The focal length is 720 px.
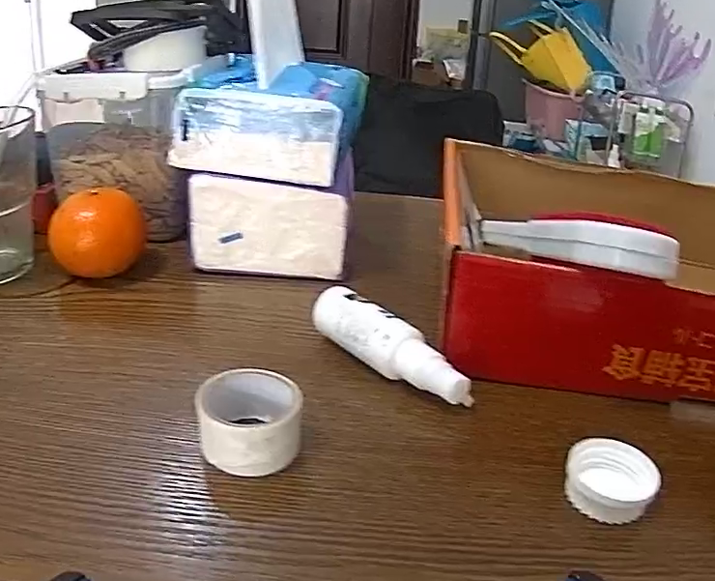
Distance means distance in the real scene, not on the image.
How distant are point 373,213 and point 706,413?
0.320 metres

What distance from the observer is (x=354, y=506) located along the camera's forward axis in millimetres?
287

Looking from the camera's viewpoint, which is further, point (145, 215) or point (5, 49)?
point (5, 49)

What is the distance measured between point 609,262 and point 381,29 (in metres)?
4.597

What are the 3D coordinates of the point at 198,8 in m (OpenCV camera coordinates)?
(-0.107, -0.199, 0.469)

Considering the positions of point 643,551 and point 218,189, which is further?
point 218,189

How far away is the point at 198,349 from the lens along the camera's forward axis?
1.269 feet

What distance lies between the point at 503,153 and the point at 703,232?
182mm

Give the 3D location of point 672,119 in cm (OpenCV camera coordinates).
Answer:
(92.6, -53.2, 197.0)

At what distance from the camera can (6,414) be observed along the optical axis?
0.323 m

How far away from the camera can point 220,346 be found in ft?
1.283

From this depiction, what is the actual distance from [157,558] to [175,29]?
0.366 meters

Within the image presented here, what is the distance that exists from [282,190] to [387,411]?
165 mm

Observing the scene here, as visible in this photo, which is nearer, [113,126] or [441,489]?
[441,489]

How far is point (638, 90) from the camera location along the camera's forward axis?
2.174 meters

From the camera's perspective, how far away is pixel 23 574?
0.773 ft

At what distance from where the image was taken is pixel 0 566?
0.777ft

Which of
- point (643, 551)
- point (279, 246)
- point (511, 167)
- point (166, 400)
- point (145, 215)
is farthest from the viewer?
point (511, 167)

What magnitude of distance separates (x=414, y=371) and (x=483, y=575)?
119 millimetres

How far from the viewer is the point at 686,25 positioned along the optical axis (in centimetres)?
204.0

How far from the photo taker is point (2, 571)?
0.235m

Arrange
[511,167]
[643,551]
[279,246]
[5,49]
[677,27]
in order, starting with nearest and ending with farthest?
[643,551] < [279,246] < [511,167] < [677,27] < [5,49]

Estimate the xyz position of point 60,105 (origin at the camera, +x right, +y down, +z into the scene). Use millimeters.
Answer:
(-206, -136, 470)
